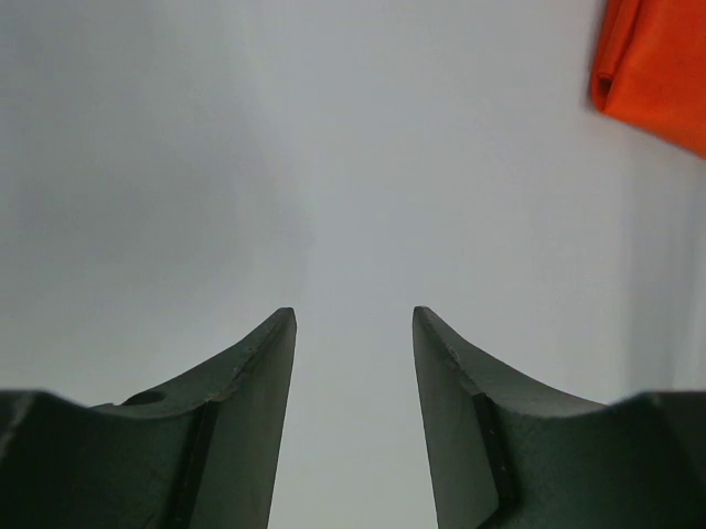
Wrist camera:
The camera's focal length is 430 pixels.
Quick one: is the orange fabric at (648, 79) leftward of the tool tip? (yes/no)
no
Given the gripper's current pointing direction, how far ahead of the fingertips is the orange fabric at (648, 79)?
227 mm forward.
